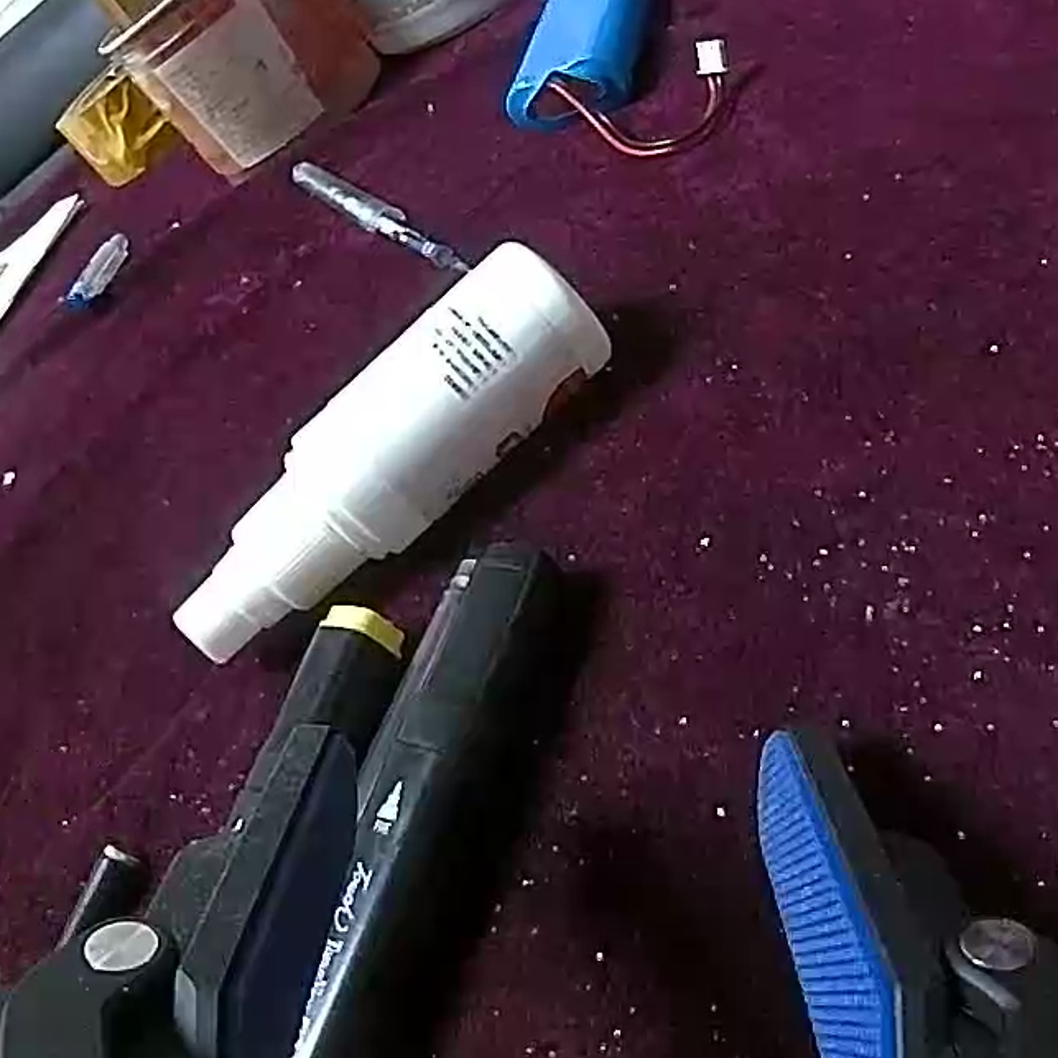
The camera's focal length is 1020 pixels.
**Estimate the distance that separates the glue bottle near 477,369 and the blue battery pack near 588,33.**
The real-world distance between the glue bottle near 477,369 and the blue battery pack near 588,33 is approximately 13.1 centimetres.

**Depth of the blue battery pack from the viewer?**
The blue battery pack lies at roughly 25.1 centimetres from the camera.

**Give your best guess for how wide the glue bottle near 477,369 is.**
For the glue bottle near 477,369, the width is 2.9 centimetres.

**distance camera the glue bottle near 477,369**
From where the picture was taken, the glue bottle near 477,369 is about 17.3 centimetres away.

